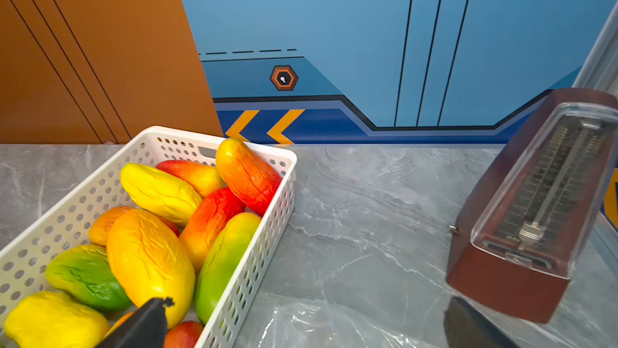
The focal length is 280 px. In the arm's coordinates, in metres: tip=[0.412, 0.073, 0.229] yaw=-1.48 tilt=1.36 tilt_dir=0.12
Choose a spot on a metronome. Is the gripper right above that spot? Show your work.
Metronome: at (523, 209)
Going straight down, the gripper lands: below the image
Gap right in the image ≈ 0.174 m
Gap up in the image ≈ 0.118 m
Image right, in the arm's axes = (cos(yaw), sin(yaw)) = (cos(-1.48), sin(-1.48)) = (0.091, -0.996)
Image up, in the arm's axes = (-sin(yaw), cos(yaw)) = (0.996, 0.091)
Move = gap right × image right + gap up × image up = 0.174 × (0.091, -0.996) + 0.118 × (0.996, 0.091) = (0.133, -0.163) m
Goal = tip + move = (0.412, 0.073) + (0.133, -0.163) = (0.545, -0.090) m
Length of the move = √(0.133² + (-0.163)²) = 0.210 m
Lined up (within 0.02 m)? 0.210 ≥ 0.02, so no
